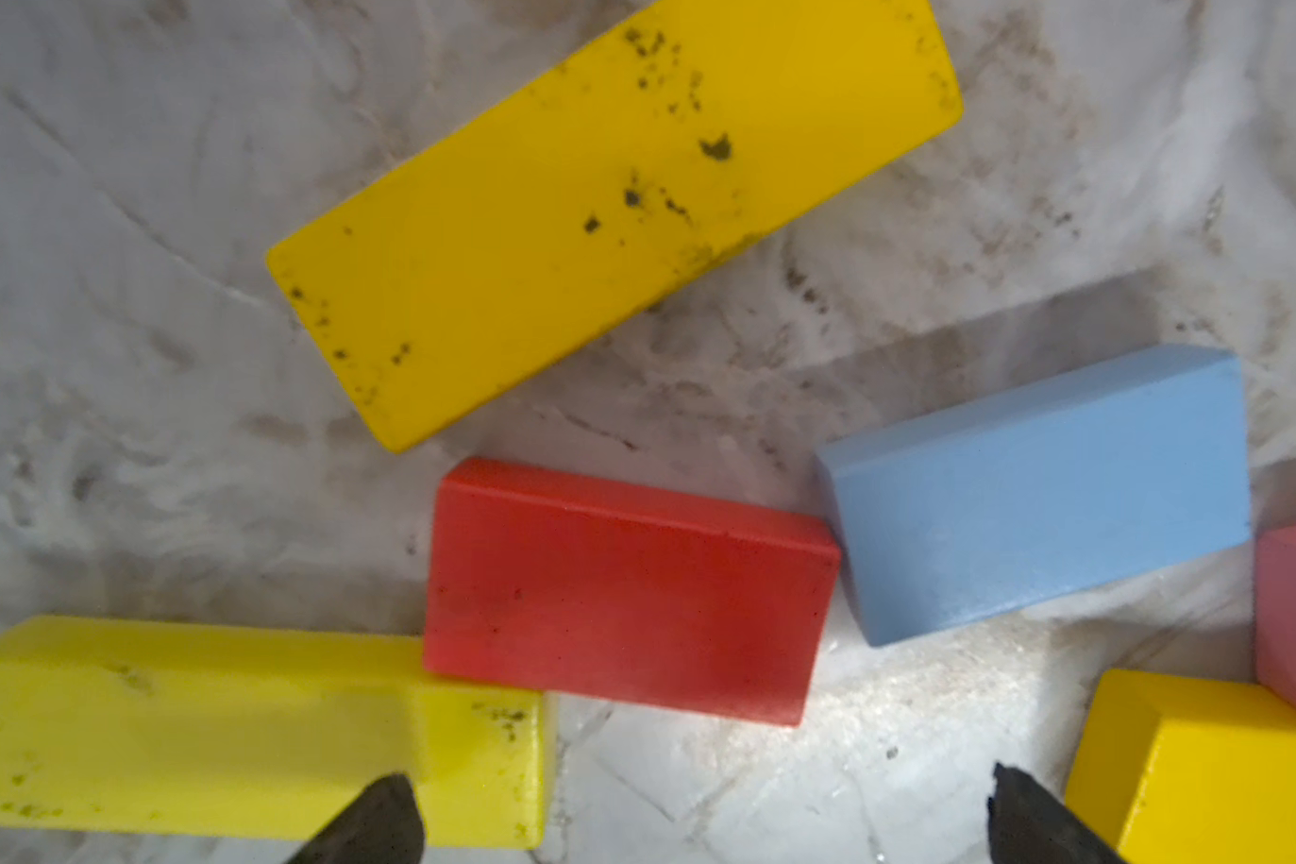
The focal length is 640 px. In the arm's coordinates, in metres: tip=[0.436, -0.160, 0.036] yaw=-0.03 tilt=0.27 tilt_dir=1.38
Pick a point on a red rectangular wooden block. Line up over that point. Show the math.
Red rectangular wooden block: at (629, 589)
Spot straight below the gripper: (696, 703)
Error right in the image ≈ -0.010 m
Error up in the image ≈ 0.028 m
Image right, in the arm's axes = (cos(yaw), sin(yaw)) = (cos(-0.03), sin(-0.03)) = (1.000, -0.030)
Image up, in the arm's axes = (-sin(yaw), cos(yaw)) = (0.030, 1.000)
Move = error right * image right + error up * image up = -0.010 * (1.000, -0.030) + 0.028 * (0.030, 1.000) = (-0.009, 0.028) m
Target = tip + move = (0.436, -0.160) + (-0.009, 0.028) = (0.427, -0.132) m
Distance to move = sqrt((-0.009)^2 + 0.028^2) = 0.029 m
Lined up to begin with (within 0.02 m)? 0.029 >= 0.02, so no
